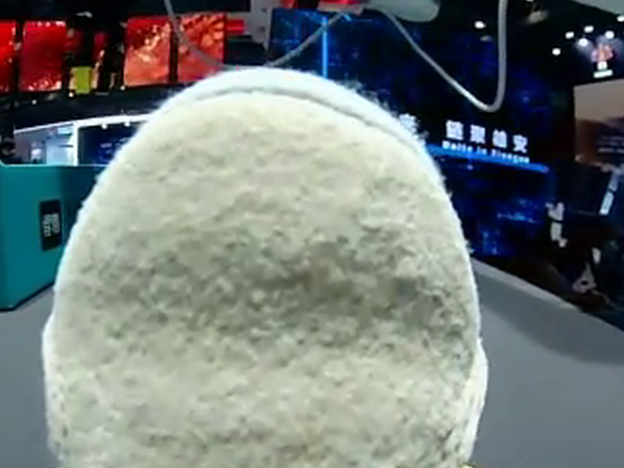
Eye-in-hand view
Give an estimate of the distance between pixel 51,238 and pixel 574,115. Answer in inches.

Roughly 143 inches

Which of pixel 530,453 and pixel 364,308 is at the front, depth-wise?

Pixel 364,308

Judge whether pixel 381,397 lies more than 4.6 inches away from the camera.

No

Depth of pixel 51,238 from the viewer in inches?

Roughly 16 inches

